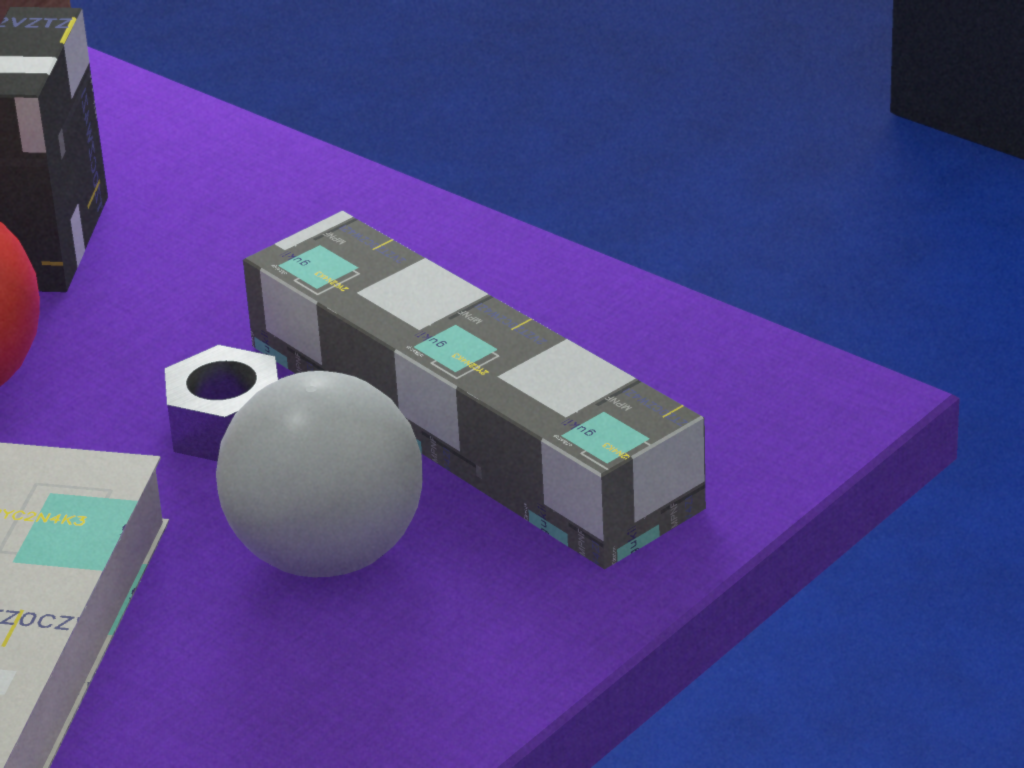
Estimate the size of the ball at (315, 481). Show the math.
Actual size ≈ 6.5 cm
Endpoints: (274, 565), (365, 382)
Apparent size = √((365 - 274)² + (565 - 382)²) = 204 px
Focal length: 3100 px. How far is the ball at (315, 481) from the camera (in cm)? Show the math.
Distance from the camera = focal length × actual size / apparent size = 3100 × 6.5 / 204 = 98.8 cm
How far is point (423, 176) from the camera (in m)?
2.638
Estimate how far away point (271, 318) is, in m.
1.107
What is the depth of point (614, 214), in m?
2.573
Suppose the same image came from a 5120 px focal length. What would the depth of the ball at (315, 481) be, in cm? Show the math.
Distance from the camera = focal length × actual size / apparent size = 5120 × 6.5 / 204 = 163.1 cm
